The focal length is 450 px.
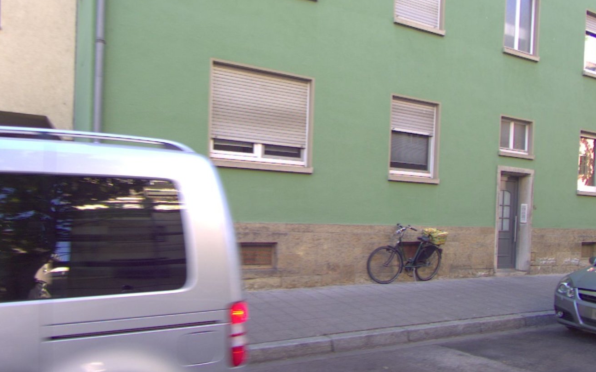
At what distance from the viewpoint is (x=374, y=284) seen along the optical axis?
8422 millimetres

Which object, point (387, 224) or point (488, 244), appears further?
point (488, 244)

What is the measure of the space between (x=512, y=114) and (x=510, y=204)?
81.8 inches

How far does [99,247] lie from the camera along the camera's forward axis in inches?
74.3

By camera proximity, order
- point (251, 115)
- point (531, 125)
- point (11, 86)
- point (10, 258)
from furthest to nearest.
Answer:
1. point (531, 125)
2. point (11, 86)
3. point (251, 115)
4. point (10, 258)

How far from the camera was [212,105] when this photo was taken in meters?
7.22

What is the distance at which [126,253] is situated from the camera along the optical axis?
1960 mm

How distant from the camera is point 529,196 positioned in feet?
37.0

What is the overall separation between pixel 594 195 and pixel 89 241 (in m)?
14.1

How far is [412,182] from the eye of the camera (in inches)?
369

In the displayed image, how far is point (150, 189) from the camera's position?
6.77 feet

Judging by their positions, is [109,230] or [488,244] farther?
[488,244]

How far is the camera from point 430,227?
31.1 ft

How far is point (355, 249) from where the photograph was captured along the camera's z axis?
8570mm

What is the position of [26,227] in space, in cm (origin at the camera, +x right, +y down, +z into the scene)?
(-144, 21, 225)

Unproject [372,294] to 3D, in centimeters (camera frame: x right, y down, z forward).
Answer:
(125, 177, 763)

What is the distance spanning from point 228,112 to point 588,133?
10.5m

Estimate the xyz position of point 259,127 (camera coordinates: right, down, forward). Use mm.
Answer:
(-668, -963, 7678)

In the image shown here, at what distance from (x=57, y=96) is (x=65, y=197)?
7716mm

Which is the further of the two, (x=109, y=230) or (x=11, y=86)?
(x=11, y=86)

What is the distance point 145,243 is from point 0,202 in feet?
2.15

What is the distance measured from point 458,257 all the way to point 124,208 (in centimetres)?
916

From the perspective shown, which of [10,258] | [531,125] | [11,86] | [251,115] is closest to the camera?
[10,258]
